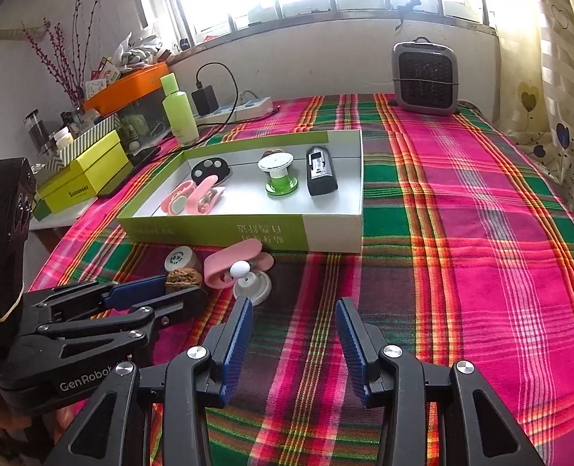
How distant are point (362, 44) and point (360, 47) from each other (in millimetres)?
10

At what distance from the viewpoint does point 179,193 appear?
0.268 metres

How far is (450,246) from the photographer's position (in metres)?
0.156

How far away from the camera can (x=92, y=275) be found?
226 mm

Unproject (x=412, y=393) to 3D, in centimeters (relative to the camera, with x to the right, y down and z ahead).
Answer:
(3.6, 4.6, 5.5)

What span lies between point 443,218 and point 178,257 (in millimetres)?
217

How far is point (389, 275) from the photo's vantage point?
0.503 feet

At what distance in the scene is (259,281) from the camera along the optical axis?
0.507 feet

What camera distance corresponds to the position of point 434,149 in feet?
0.850

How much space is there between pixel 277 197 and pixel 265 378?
165 millimetres

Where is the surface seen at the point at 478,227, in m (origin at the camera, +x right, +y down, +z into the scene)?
(0.157, -0.006, 0.161)

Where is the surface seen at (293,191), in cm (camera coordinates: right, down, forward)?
(0.6, -4.0, 24.3)

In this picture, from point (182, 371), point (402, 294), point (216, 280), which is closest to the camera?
point (182, 371)

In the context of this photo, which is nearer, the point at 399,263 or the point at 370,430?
the point at 370,430

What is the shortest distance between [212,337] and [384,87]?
670 mm

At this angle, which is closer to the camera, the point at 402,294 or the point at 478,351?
the point at 478,351

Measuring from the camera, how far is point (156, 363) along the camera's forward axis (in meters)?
0.137

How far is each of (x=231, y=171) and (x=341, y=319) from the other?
249 mm

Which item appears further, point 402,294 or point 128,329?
point 402,294

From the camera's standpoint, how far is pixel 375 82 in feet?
1.741

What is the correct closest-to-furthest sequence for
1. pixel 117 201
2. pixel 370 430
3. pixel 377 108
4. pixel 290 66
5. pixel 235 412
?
1. pixel 370 430
2. pixel 235 412
3. pixel 117 201
4. pixel 377 108
5. pixel 290 66

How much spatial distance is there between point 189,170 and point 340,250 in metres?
0.262

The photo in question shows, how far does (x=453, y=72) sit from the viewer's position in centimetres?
27.9
